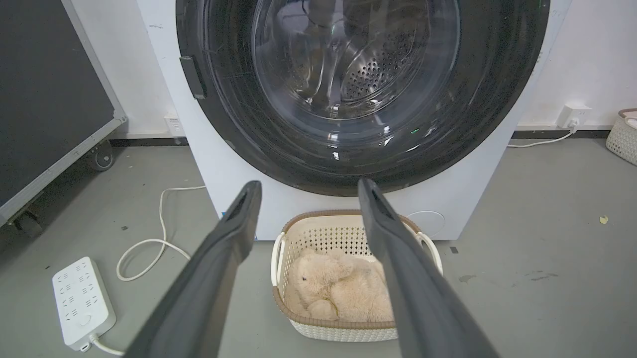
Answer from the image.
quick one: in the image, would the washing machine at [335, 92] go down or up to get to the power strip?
down

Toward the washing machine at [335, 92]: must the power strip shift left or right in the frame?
right

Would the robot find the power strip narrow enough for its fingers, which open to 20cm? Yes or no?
yes

